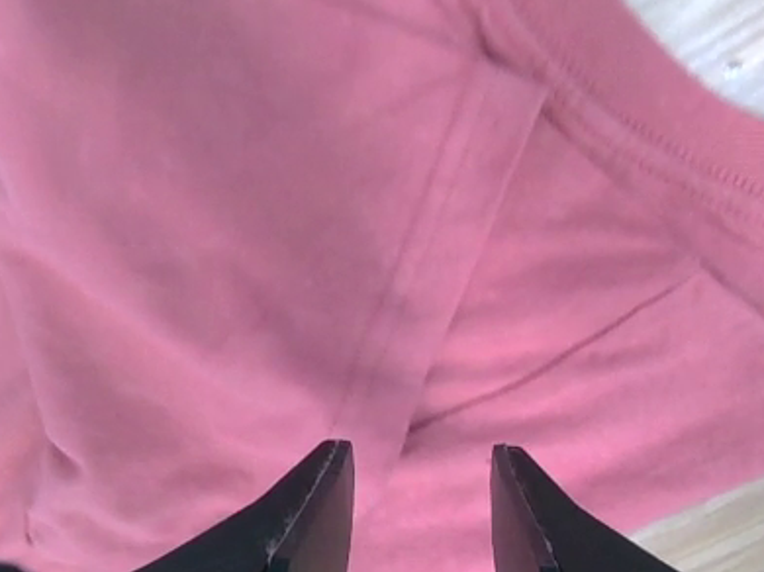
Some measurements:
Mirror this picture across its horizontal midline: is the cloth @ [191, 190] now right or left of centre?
left
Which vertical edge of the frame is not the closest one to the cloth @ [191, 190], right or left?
right
